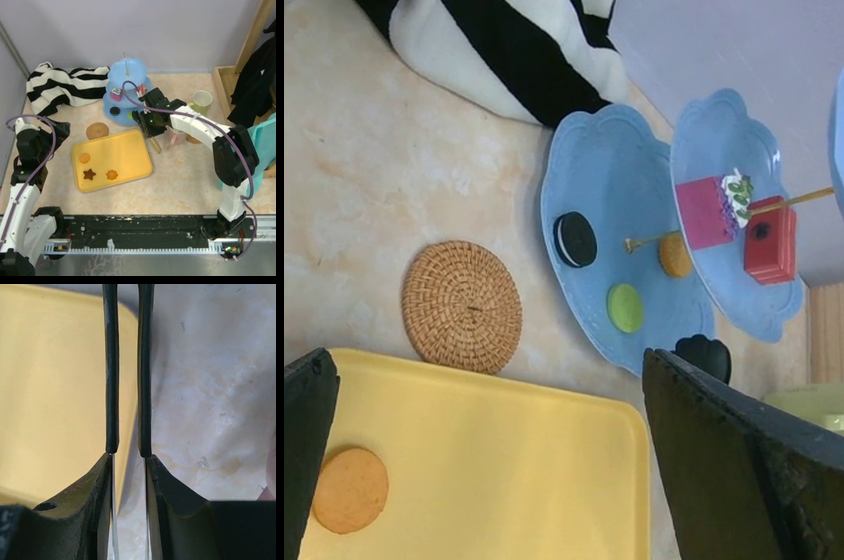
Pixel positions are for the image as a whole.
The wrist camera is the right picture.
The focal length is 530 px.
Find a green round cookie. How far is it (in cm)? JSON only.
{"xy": [625, 308], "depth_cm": 46.9}
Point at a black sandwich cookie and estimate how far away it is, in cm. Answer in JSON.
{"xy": [575, 240], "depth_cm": 43.5}
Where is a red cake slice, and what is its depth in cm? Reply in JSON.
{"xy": [770, 240], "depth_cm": 42.0}
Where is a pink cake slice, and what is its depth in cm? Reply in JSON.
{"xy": [703, 211], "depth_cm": 35.2}
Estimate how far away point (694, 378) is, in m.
0.116
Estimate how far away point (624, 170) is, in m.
0.499
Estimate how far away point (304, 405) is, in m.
0.123
